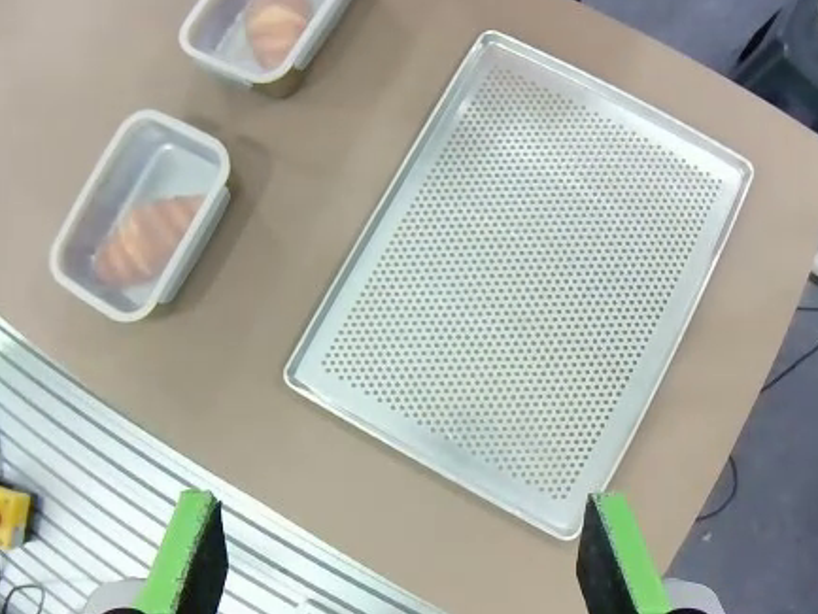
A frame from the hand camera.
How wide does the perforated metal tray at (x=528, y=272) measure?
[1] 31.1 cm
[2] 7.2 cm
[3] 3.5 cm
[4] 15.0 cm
1
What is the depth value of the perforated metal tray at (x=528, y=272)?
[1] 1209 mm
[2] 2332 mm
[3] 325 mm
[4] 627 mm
4
